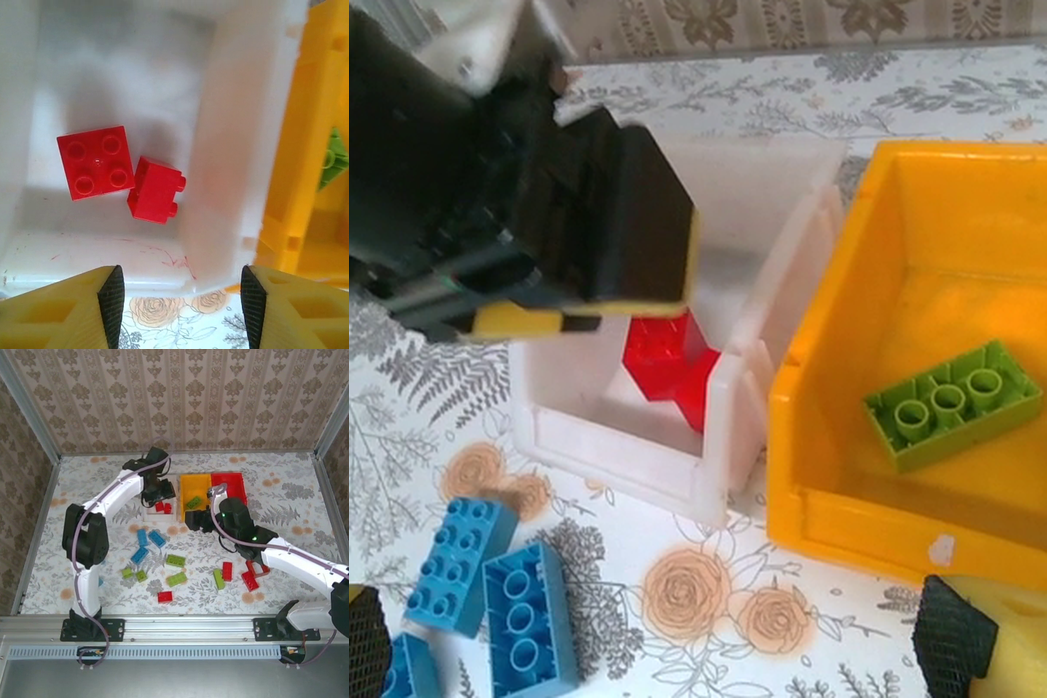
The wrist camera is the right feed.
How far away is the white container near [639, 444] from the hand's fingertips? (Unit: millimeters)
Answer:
206 millimeters
